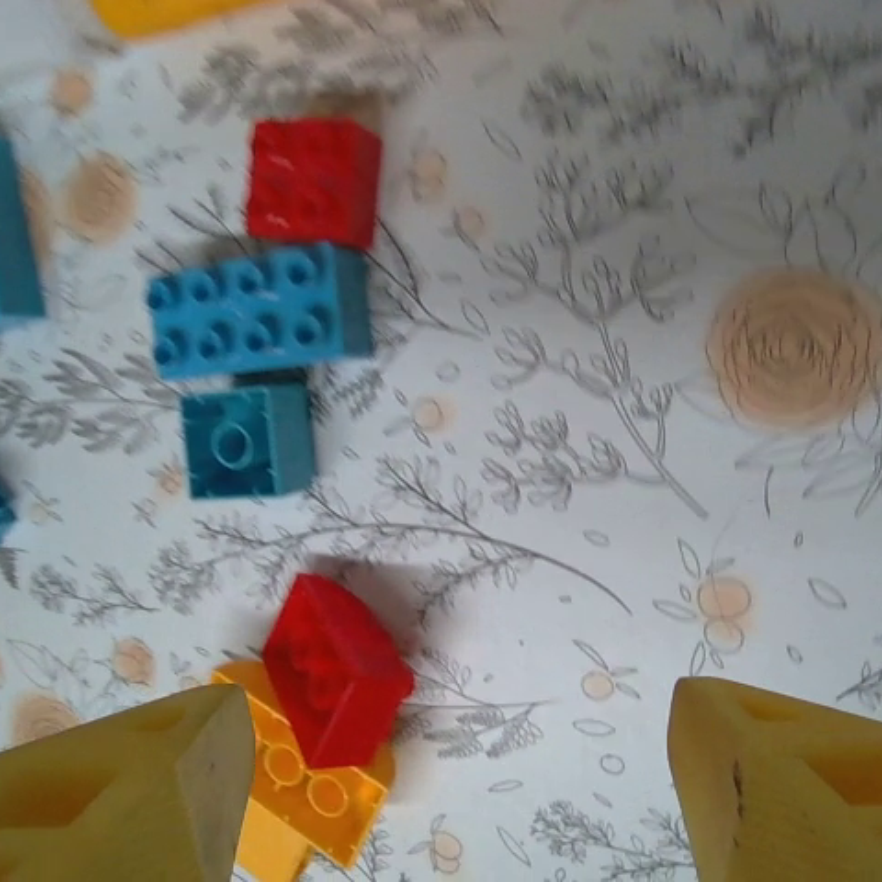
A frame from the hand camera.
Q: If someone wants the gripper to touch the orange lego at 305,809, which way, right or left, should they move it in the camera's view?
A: left
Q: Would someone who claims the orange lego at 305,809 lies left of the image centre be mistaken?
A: no
